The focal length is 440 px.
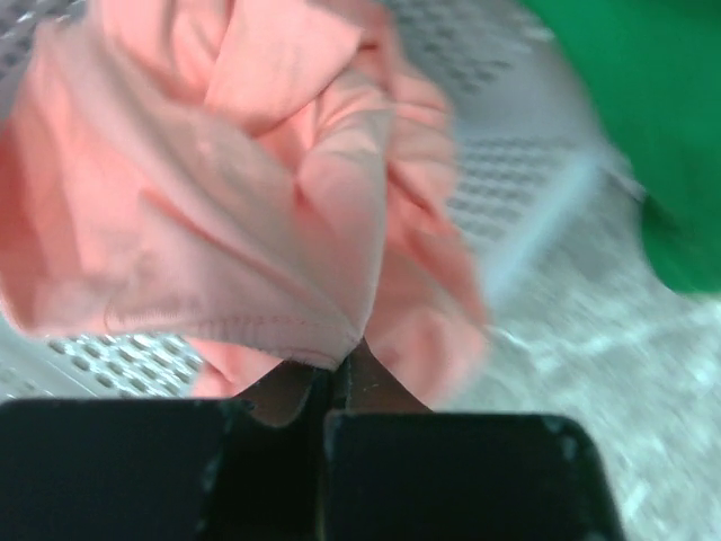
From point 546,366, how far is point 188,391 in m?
0.241

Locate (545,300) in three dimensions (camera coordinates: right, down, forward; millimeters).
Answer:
(131, 19, 307)

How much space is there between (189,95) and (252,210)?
0.068 m

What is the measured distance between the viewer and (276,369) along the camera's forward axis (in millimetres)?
97

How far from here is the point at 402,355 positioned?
15.6 cm

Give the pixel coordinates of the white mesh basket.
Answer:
[507, 169]

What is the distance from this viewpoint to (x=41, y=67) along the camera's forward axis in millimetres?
191

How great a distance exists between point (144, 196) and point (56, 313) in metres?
0.068

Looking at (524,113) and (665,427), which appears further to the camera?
(665,427)

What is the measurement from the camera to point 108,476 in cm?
3.1

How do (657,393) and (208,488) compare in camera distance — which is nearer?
(208,488)

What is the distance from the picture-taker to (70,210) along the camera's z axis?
189 millimetres

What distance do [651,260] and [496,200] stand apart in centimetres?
9.6

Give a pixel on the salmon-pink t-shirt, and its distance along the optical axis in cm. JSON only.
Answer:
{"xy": [259, 203], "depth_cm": 16.8}

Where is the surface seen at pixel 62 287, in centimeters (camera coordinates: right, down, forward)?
(-12.8, 0.6, 18.8)

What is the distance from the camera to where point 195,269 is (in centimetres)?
15.5

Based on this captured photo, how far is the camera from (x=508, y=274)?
0.601 feet

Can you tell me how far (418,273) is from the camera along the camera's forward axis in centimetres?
17.5
